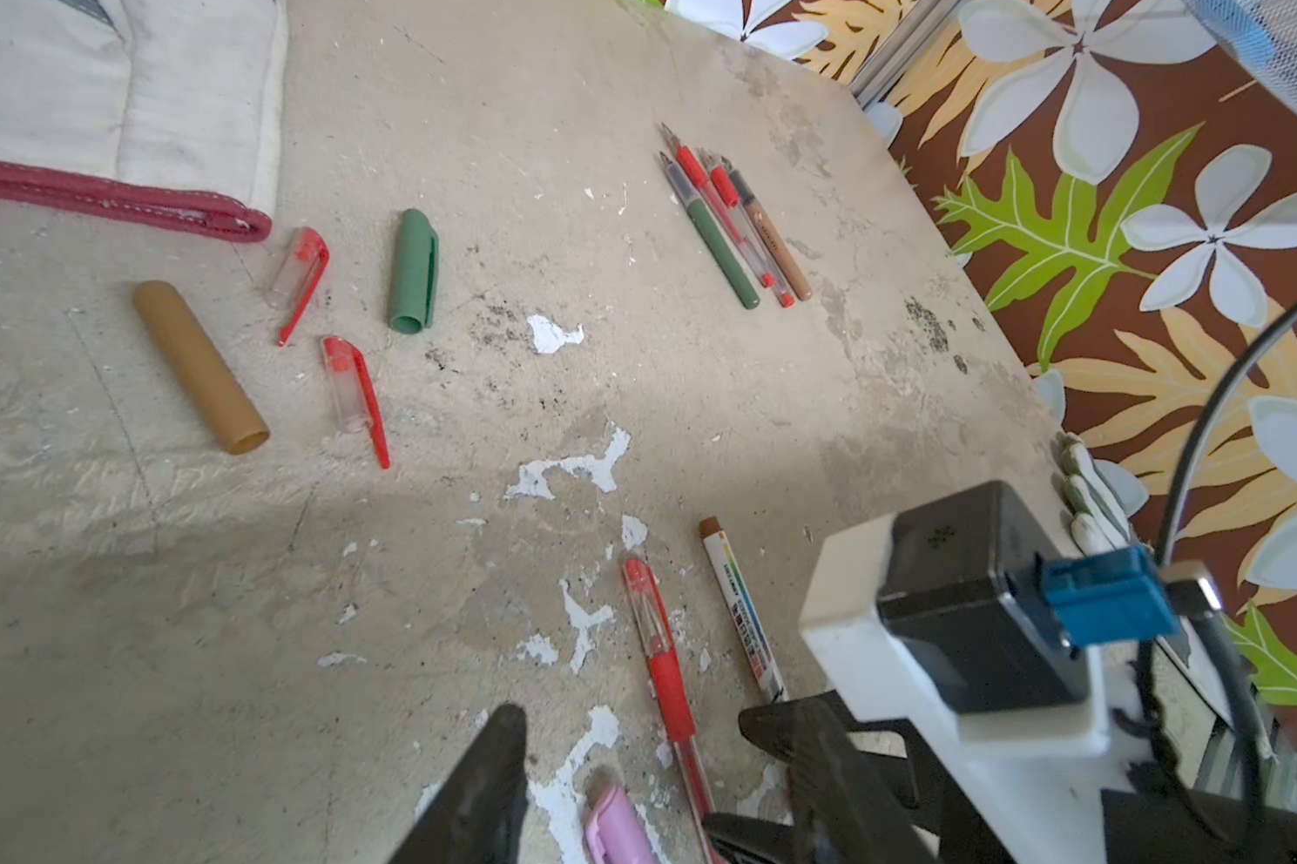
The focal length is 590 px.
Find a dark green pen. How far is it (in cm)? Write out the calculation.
Position in the image: (691, 198)
Edges: (661, 151), (756, 307)
Size in the image = sqrt((756 - 661)**2 + (307 - 151)**2) = 183 px
Actual size ~ 12.6 cm
Distance = focal length * actual size / size in the image = 590 * 12.6 / 183 = 40.6 cm
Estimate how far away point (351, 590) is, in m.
0.190
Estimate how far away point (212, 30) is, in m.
0.241
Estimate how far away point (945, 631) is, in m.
0.106
